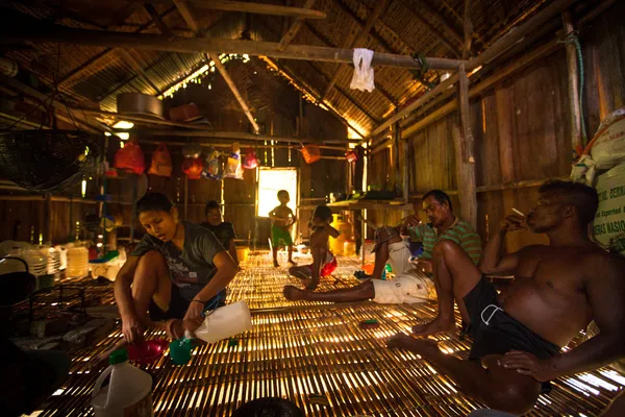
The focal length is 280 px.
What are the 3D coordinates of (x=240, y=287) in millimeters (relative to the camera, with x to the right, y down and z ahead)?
(-1146, 1245, 4363)

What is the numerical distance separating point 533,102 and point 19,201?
8519mm

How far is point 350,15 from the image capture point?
5.18 m

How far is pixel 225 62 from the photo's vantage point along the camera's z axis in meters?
8.74

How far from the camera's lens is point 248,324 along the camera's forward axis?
2.17 metres

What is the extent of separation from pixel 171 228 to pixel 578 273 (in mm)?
2902

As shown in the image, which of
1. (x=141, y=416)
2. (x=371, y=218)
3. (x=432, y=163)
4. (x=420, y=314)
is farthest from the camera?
(x=371, y=218)

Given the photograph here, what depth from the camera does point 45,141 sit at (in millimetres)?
2662

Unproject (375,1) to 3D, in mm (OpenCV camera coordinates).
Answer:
(1075, -3526, 4699)

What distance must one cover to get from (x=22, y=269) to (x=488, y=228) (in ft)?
22.3

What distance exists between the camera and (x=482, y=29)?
12.6 feet

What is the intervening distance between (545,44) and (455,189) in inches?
87.1

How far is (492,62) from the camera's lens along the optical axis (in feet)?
12.3

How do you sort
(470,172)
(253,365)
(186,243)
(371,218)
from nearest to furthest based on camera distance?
1. (253,365)
2. (186,243)
3. (470,172)
4. (371,218)

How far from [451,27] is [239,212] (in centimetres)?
747

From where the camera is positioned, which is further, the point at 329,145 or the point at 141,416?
the point at 329,145

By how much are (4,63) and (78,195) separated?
3306 millimetres

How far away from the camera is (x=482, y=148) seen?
408 cm

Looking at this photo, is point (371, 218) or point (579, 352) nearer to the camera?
point (579, 352)

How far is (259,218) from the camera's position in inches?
372

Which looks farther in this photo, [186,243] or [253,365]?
[186,243]

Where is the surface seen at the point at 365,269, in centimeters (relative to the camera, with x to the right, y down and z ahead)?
(102, 118, 535)

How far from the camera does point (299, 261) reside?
7059 mm
